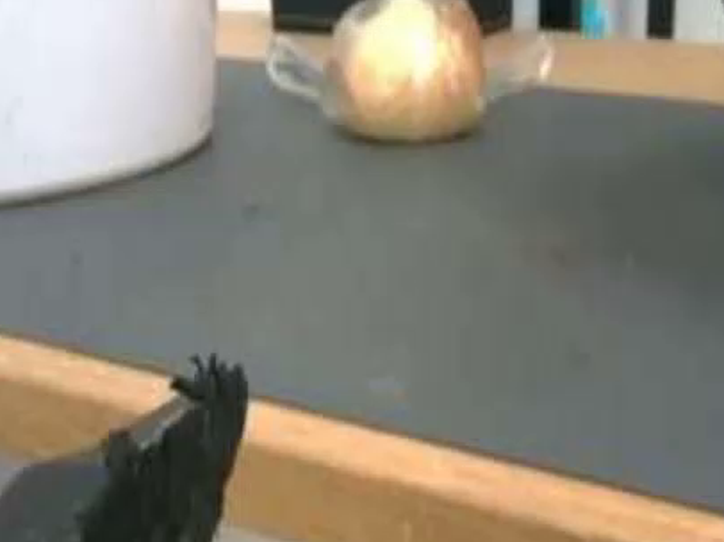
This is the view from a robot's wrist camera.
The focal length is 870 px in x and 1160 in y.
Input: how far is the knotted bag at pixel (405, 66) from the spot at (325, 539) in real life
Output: 27.2 cm.
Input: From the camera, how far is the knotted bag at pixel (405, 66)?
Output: 49.2 cm.
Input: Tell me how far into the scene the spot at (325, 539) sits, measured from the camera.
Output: 26.4 cm.
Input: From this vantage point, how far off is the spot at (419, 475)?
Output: 24.5 cm.
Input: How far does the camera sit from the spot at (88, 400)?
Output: 30.6 cm.
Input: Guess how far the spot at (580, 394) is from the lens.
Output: 27.0 cm.
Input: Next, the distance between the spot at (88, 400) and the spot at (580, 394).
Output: 16.1 cm.
